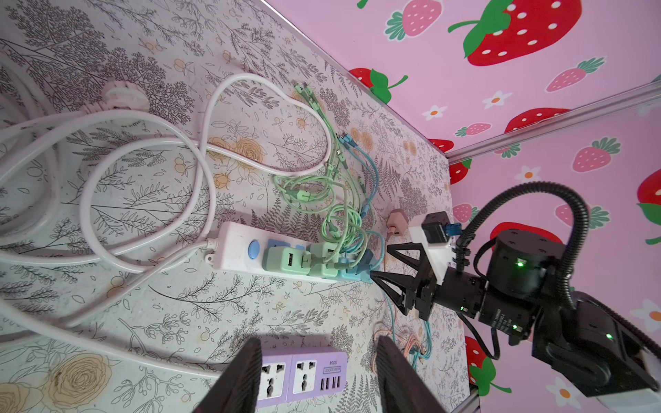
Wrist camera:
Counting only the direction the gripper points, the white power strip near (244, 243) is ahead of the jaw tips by 16.0 cm.
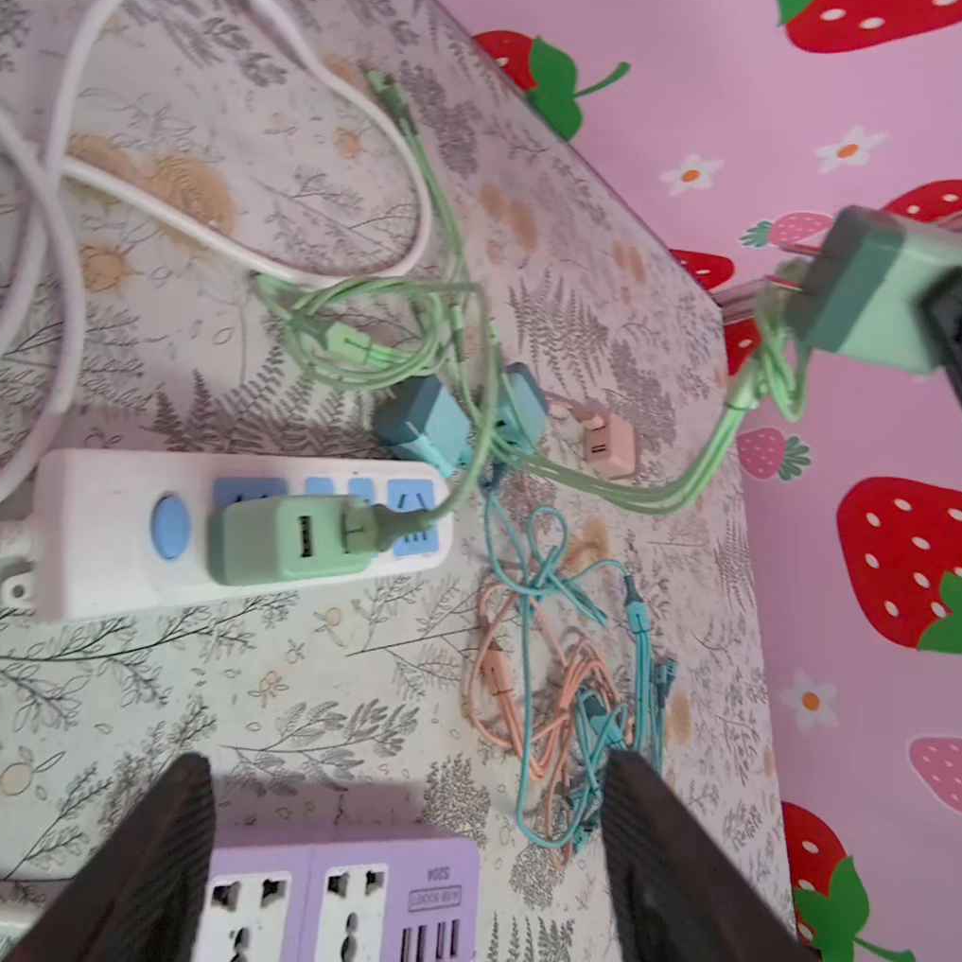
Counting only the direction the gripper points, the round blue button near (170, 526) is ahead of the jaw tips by 11.6 cm.
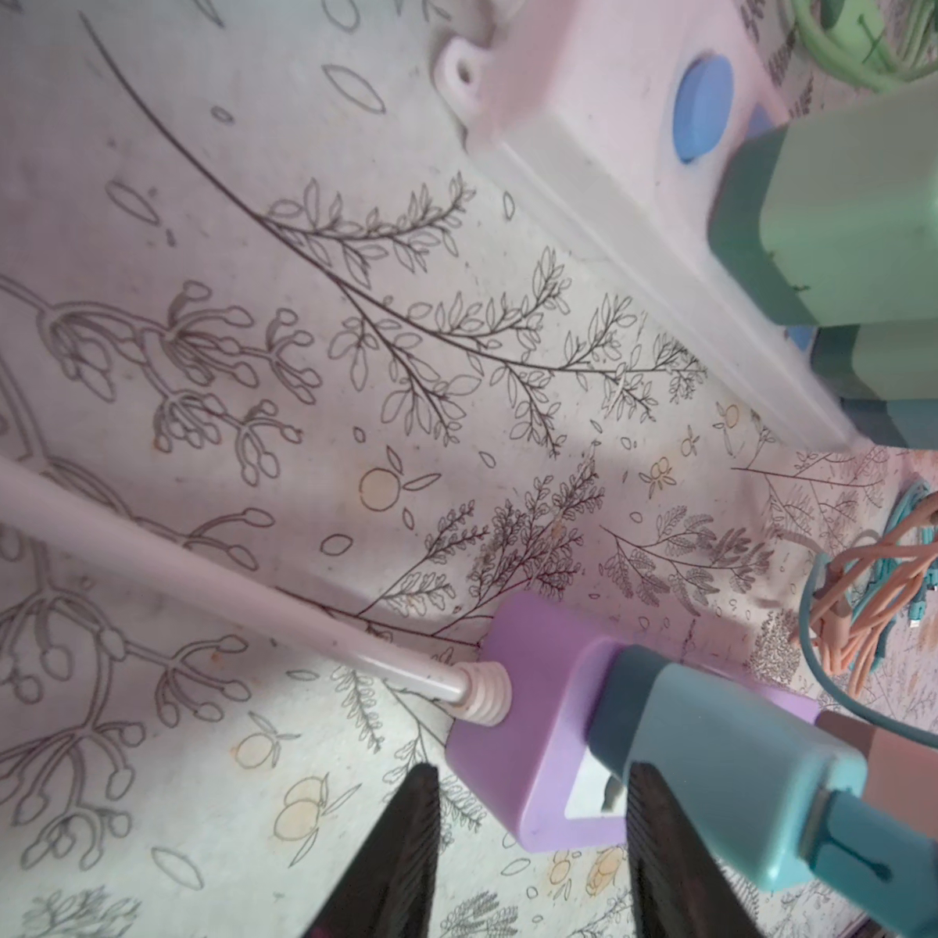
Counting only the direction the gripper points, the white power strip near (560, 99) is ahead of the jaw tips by 4.6 cm.
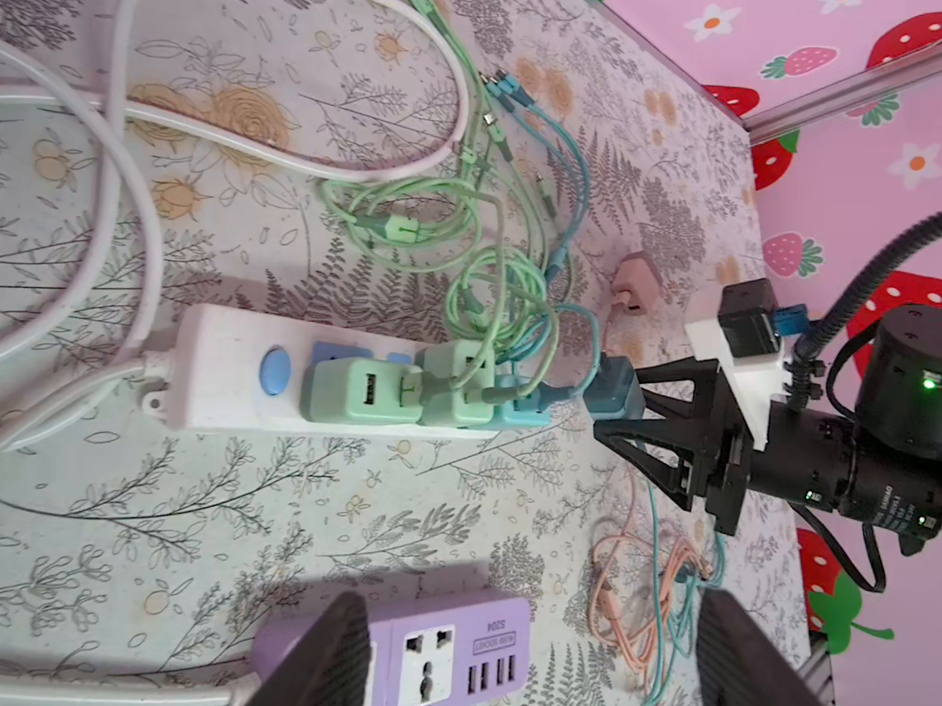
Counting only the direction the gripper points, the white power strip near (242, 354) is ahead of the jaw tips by 14.7 cm.
